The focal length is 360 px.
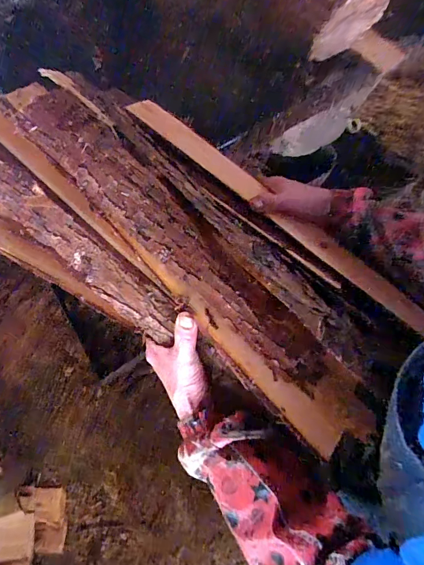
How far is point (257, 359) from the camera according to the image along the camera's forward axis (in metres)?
0.376

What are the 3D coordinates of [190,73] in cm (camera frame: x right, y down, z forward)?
(-6.3, -54.0, 89.3)

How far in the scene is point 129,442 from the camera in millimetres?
1293

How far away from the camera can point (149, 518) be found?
3.947 ft

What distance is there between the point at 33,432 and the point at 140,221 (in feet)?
3.734

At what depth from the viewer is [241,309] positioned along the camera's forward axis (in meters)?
0.379

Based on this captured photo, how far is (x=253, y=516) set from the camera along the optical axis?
355 millimetres

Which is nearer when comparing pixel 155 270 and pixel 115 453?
pixel 155 270

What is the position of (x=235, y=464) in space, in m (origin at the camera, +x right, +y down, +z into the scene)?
(0.018, 0.177, 0.370)

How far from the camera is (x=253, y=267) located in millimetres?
388

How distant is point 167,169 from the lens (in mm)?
408

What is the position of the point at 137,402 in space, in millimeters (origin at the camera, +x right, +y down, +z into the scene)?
(-290, 443, 1329)

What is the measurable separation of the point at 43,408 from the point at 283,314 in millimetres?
1140

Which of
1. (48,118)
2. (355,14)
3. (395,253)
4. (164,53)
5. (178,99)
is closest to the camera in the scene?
(48,118)

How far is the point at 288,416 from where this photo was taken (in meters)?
0.371

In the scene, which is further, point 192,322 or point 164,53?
point 164,53

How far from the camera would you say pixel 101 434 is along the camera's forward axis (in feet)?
4.165

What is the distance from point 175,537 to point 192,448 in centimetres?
107.1

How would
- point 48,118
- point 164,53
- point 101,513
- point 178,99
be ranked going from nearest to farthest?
point 48,118
point 164,53
point 178,99
point 101,513

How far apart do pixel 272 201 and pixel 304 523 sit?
1.103 ft

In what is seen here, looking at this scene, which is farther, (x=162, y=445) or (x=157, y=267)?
(x=162, y=445)

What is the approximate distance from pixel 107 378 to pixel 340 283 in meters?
1.075

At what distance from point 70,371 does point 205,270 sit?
1.083 m
